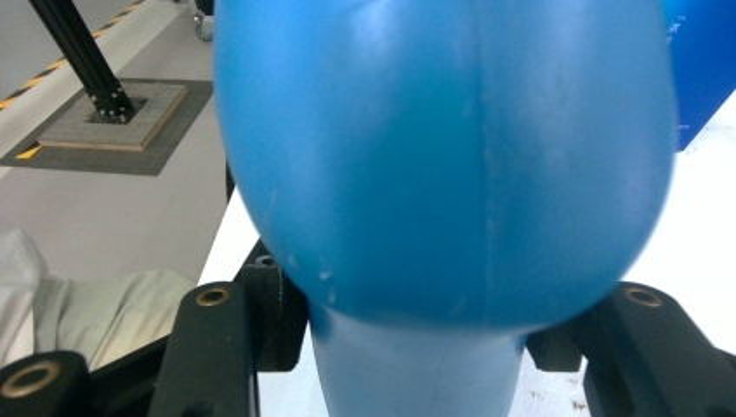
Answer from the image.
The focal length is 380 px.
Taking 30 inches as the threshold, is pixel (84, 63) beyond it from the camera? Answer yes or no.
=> Yes
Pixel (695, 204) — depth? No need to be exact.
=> Pixel (695, 204) sits about 11 inches away.
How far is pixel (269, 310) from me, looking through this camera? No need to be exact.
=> The camera is 3 inches from pixel (269, 310).
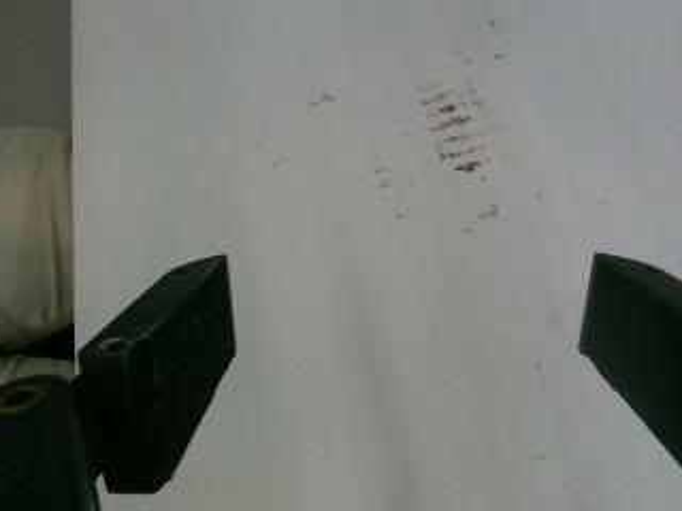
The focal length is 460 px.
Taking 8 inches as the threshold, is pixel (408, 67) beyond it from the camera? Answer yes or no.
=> Yes
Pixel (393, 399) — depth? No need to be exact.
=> Pixel (393, 399) sits about 9 inches away.
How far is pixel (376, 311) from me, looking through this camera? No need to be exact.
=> The camera is 10 inches from pixel (376, 311).
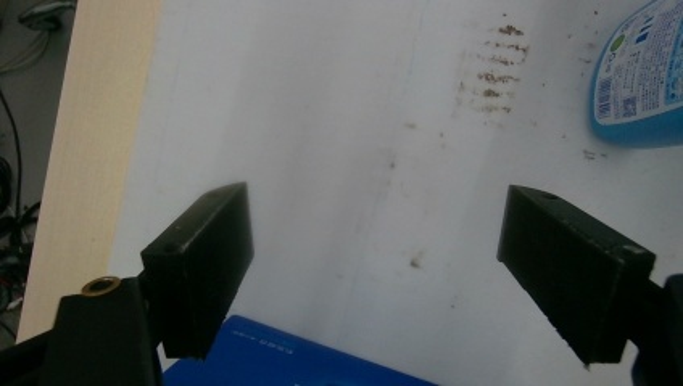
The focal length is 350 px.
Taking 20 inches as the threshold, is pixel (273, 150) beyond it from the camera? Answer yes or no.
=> No
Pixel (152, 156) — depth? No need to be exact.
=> Pixel (152, 156) sits about 11 inches away.
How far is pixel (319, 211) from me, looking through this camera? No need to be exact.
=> The camera is 11 inches from pixel (319, 211).
